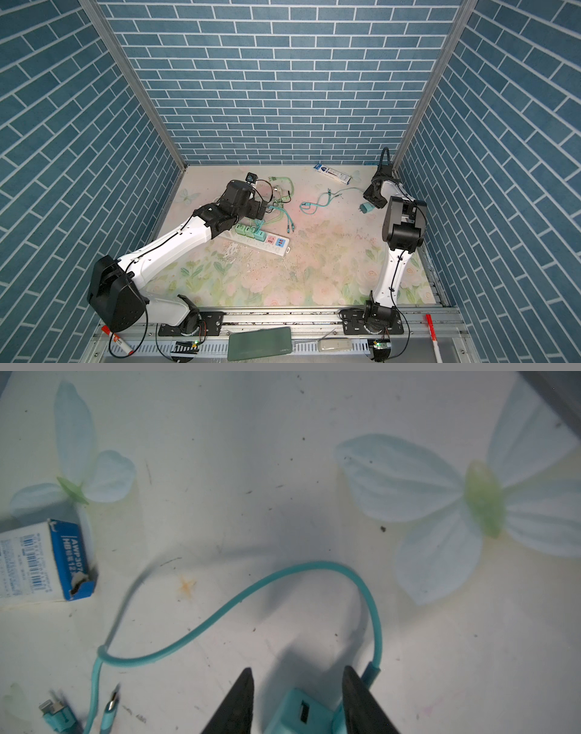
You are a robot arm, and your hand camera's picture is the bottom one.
Does the TCP fall short of the plug @ (59, 718) after 1 centimeter along its heading? Yes or no?
yes
In the image from the wrist camera, what shift lines the gripper up on the plug @ (59, 718)? Use centimetres. Digits only. Positive means left and down.
(18.1, 8.5)
